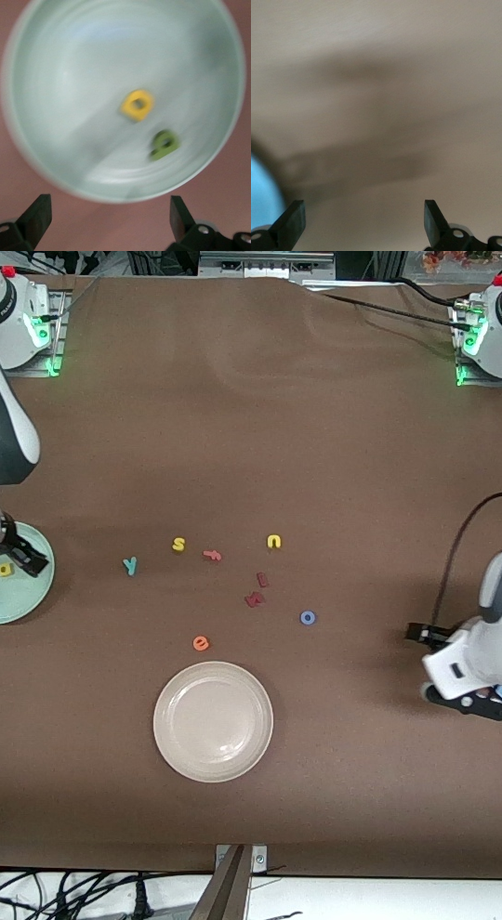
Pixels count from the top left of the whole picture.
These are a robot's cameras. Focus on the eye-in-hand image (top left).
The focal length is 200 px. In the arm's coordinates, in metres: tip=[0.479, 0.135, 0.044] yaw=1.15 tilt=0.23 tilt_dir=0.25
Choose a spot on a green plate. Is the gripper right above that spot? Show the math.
Green plate: pixel (61, 79)
Going straight down, the gripper lands at: (108, 172)
Gap right in the image ≈ -0.036 m
Gap up in the image ≈ 0.093 m
Image right, in the arm's axes = (cos(yaw), sin(yaw)) = (cos(1.15), sin(1.15)) = (0.408, 0.913)
Image up, in the arm's axes = (-sin(yaw), cos(yaw)) = (-0.913, 0.408)
Move = gap right × image right + gap up × image up = -0.036 × (0.408, 0.913) + 0.093 × (-0.913, 0.408) = (-0.100, 0.005) m
New position = tip + move = (0.479, 0.135) + (-0.100, 0.005) = (0.379, 0.140) m
Length of the move = √((-0.100)² + 0.005²) = 0.100 m
Lined up (within 0.02 m)? 0.100 ≥ 0.02, so no
